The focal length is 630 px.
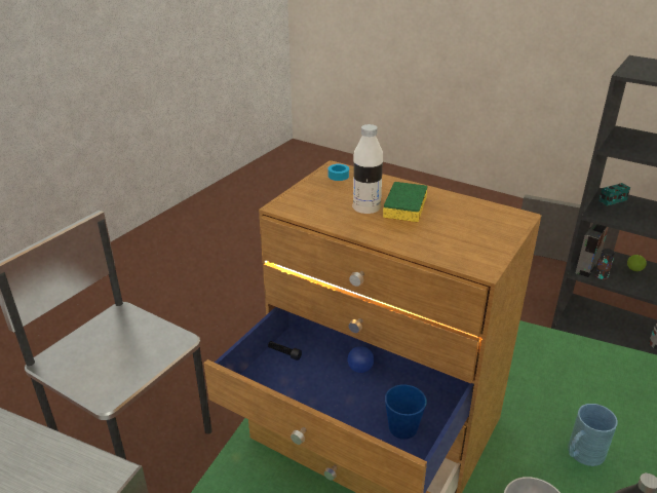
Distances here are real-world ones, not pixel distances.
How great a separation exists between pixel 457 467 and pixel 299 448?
1.144 ft

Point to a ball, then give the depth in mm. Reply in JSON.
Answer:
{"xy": [360, 358], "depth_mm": 1343}

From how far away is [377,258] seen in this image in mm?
1170

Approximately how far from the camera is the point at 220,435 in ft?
7.968

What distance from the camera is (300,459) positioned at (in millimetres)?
1445

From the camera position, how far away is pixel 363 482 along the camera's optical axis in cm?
135.4

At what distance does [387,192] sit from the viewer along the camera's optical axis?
1.355 meters

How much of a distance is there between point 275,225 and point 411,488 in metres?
0.551

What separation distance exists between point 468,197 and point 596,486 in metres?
0.708

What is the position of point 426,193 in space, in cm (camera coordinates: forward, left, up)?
(131.9, -20.4, 11.0)

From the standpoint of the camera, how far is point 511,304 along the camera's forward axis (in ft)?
4.152

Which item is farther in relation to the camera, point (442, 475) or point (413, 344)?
point (442, 475)

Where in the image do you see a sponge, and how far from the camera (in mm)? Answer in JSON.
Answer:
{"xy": [406, 201], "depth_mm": 1258}

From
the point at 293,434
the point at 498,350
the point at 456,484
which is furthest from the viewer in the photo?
the point at 456,484

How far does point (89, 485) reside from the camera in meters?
1.290

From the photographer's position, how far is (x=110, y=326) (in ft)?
7.436

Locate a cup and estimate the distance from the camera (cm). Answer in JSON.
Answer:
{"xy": [404, 405], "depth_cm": 125.2}

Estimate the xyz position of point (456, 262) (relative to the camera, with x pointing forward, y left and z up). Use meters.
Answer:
(1.129, -0.228, -0.028)

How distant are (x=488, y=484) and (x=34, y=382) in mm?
1528

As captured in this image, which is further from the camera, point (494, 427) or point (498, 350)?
point (494, 427)
